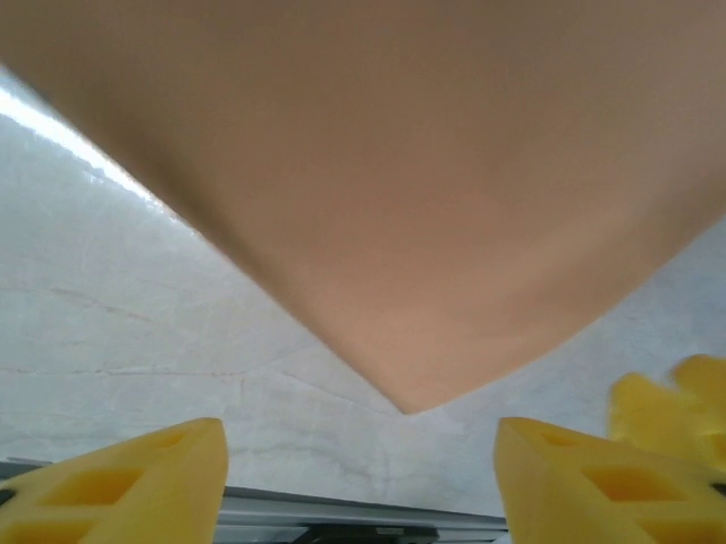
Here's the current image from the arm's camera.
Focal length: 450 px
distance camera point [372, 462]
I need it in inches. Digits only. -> 12.3
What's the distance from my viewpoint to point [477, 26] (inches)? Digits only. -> 5.1
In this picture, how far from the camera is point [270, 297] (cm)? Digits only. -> 17.3
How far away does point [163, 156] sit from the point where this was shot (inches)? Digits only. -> 4.8
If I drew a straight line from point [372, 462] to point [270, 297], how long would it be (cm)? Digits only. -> 19.1
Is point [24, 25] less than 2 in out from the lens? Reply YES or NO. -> NO.
